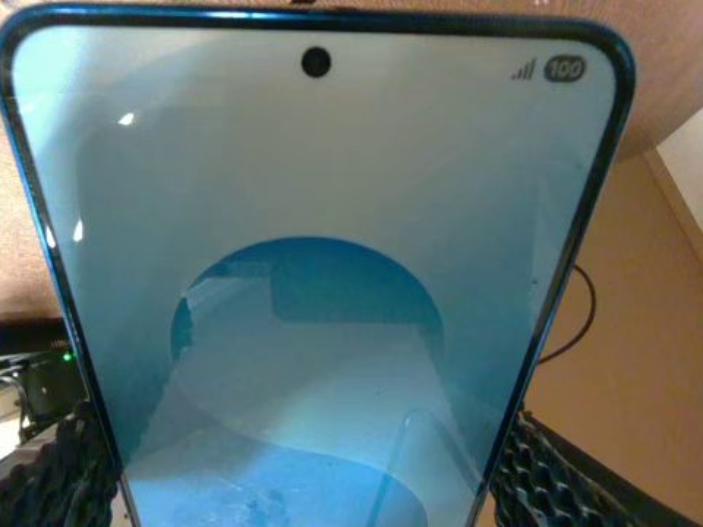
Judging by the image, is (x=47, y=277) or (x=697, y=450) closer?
(x=47, y=277)

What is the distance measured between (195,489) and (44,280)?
323 mm

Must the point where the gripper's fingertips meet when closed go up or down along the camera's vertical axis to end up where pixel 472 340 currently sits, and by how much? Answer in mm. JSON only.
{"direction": "up", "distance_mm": 22}

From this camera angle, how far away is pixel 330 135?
60 millimetres

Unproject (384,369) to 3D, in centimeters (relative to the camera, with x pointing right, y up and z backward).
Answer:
(0.5, -1.8, -8.0)

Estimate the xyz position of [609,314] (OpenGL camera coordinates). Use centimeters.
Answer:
(43.3, -8.5, -82.9)

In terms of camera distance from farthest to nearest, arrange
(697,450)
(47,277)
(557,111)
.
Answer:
(697,450) → (47,277) → (557,111)

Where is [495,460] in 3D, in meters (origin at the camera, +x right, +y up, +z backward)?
(0.027, -0.038, -0.093)

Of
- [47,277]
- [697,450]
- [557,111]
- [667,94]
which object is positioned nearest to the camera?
[557,111]

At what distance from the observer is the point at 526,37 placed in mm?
56

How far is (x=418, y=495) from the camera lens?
3.79 inches

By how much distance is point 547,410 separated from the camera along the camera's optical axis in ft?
2.740

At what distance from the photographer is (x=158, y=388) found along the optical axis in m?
0.080

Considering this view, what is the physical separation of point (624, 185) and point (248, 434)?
36.33 inches

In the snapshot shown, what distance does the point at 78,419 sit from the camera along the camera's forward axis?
0.267 ft

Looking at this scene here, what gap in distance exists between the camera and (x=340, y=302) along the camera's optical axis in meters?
0.073

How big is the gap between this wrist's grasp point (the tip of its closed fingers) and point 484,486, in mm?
36

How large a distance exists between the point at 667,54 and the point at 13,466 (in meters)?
0.484

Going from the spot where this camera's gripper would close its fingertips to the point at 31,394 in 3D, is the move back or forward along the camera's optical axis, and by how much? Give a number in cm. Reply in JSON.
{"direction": "forward", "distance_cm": 36.3}

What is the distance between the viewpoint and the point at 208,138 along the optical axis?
0.060 metres

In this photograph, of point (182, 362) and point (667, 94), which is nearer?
point (182, 362)

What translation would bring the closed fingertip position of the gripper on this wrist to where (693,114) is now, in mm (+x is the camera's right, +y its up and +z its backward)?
(458, 230, -563)

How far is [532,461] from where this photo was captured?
83 millimetres

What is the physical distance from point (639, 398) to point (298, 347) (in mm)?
895

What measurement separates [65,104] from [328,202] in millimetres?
36

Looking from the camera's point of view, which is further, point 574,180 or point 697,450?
point 697,450
